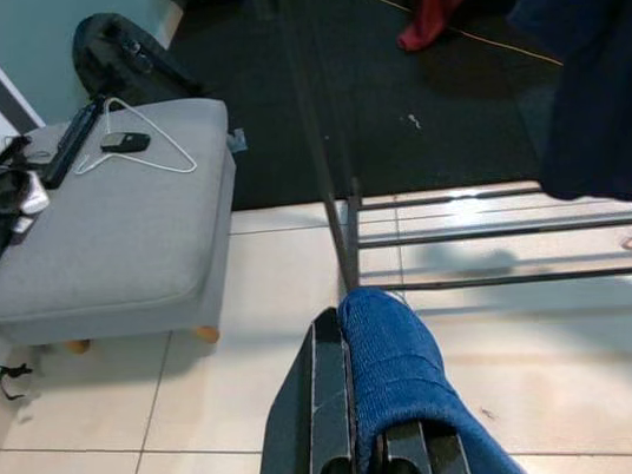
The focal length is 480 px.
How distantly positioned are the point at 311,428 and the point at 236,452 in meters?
1.002

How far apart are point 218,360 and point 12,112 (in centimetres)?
80.6

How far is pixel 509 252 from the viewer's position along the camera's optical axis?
3.642 feet

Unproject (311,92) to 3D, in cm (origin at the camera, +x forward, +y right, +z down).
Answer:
(57.9, -0.5, -17.7)

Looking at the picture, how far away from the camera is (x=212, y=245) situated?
899 millimetres

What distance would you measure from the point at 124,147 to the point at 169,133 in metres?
0.099

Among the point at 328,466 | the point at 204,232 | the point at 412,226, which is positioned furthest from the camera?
the point at 412,226

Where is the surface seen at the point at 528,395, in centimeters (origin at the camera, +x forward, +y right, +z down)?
(91.9, 40.9, 30.5)

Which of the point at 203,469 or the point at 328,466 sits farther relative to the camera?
the point at 203,469

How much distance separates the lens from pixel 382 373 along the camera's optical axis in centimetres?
7.9

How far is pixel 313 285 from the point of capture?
117.2 cm

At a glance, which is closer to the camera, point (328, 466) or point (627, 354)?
point (328, 466)

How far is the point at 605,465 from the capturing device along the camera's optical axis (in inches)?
32.92

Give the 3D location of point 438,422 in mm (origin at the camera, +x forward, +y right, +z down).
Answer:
(72, 18, 28)

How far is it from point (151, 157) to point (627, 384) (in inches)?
40.96

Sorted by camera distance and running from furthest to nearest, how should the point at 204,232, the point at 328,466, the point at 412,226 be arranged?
the point at 412,226, the point at 204,232, the point at 328,466

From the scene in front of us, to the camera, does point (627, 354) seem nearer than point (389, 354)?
No

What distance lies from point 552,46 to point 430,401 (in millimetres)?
662

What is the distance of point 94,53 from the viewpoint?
1386 mm

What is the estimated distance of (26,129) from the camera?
1.224m

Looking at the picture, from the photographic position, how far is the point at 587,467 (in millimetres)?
838

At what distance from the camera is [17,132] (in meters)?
1.194

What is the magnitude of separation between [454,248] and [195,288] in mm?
632
